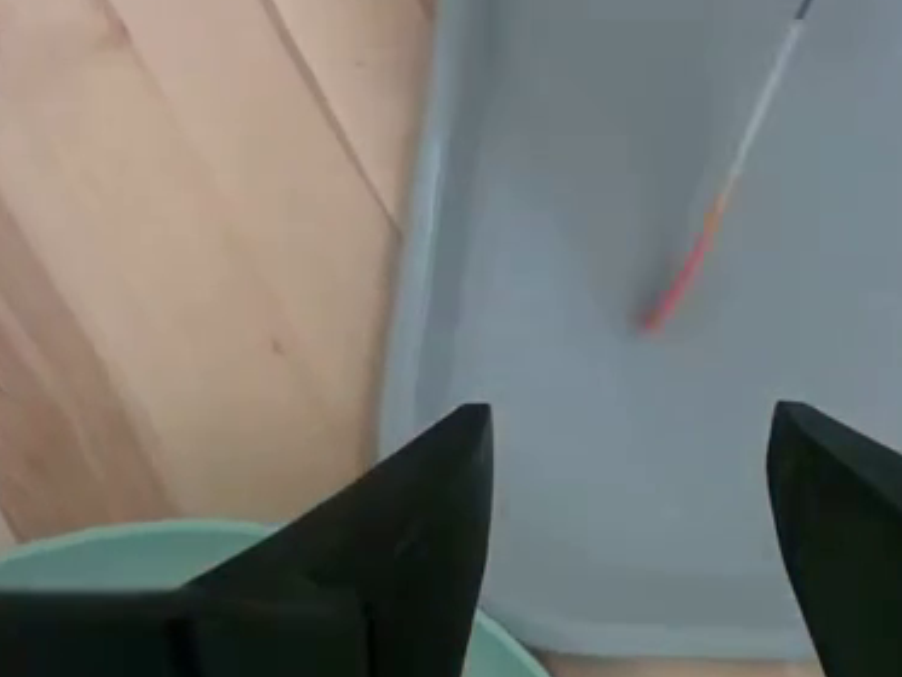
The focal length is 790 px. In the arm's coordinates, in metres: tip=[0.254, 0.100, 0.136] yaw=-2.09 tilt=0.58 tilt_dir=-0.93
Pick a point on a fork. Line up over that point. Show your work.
Fork: pixel (762, 107)
Where the gripper would land: (473, 440)
Offset right in the picture ≈ 0.112 m
Offset up in the picture ≈ 0.129 m
Picture right, in the arm's axes = (cos(yaw), sin(yaw)) = (cos(-2.09), sin(-2.09)) = (-0.496, -0.868)
Picture up, in the arm's axes = (-sin(yaw), cos(yaw)) = (0.868, -0.496)
Move = offset right * picture right + offset up * picture up = 0.112 * (-0.496, -0.868) + 0.129 * (0.868, -0.496) = (0.056, -0.161) m
New position = tip + move = (0.254, 0.100) + (0.056, -0.161) = (0.310, -0.061) m
Distance to move = sqrt(0.056^2 + (-0.161)^2) = 0.170 m
Lined up already (within 0.02 m)? 0.170 >= 0.02, so no
